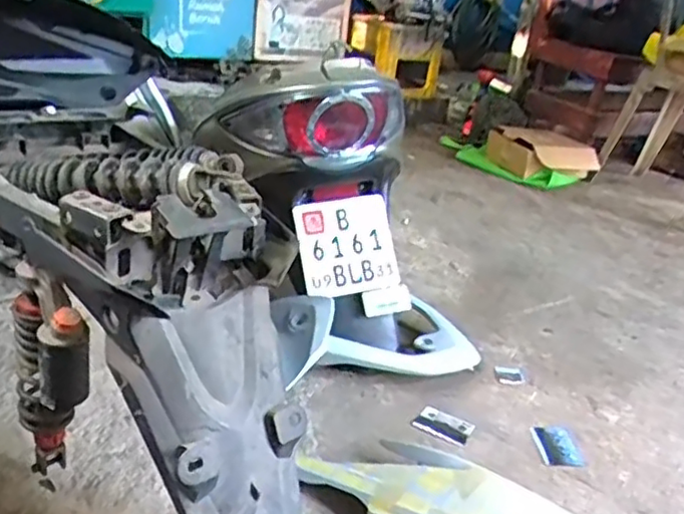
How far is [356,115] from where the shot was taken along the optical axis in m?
1.148

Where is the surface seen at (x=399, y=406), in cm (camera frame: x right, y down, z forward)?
(9.5, 24.6, 109.3)

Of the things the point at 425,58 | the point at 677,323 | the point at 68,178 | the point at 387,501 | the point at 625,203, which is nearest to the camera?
the point at 68,178

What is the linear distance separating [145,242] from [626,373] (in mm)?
982

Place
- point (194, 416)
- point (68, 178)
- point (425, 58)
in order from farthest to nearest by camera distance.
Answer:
point (425, 58) > point (68, 178) > point (194, 416)

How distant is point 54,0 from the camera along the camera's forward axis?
36.24 inches

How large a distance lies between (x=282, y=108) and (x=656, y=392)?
848 mm

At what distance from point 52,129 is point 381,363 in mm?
621

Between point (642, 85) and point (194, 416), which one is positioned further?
point (642, 85)

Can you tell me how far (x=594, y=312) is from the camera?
1.442 m

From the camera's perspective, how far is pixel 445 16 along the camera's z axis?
240.5cm

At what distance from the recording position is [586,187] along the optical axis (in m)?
2.273

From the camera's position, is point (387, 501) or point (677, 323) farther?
point (677, 323)

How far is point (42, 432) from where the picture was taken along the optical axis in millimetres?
786

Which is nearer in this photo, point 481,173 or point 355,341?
point 355,341

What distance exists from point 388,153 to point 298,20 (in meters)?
1.377

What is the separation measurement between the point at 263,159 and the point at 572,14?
1.645 m

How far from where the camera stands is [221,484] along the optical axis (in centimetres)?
63.4

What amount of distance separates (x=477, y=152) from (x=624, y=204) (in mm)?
493

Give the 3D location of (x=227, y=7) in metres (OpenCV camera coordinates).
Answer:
(-0.387, -0.841, 2.230)

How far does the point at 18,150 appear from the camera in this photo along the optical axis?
0.827 metres

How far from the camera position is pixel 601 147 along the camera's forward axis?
2.461 m

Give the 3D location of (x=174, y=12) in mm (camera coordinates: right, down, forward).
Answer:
(-566, -822, 2226)
